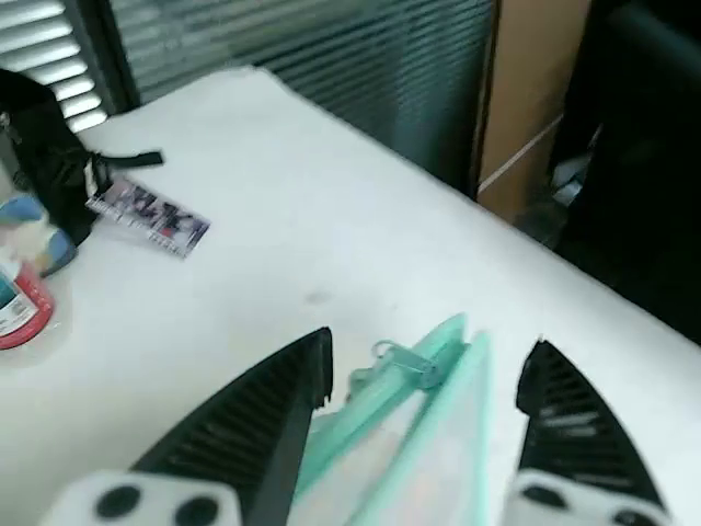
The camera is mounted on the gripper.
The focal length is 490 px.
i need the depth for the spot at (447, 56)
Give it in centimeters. 96.2cm.
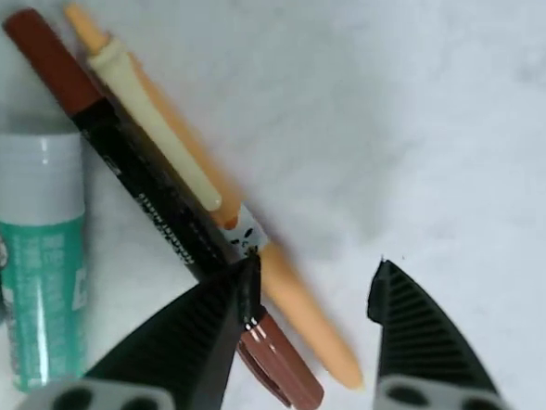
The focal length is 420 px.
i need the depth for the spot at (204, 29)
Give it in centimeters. 11.4cm.
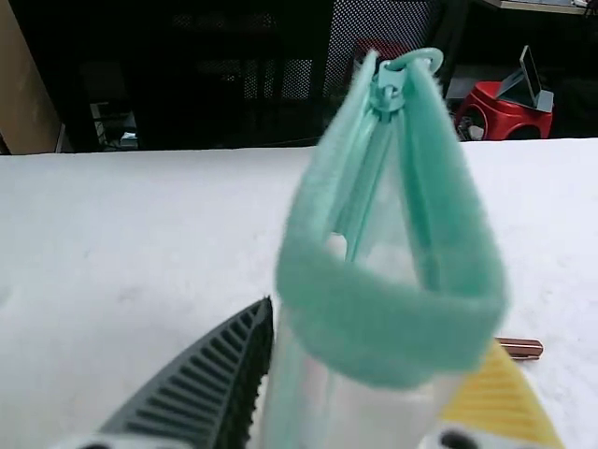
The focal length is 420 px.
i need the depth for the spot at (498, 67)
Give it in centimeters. 155.0cm.
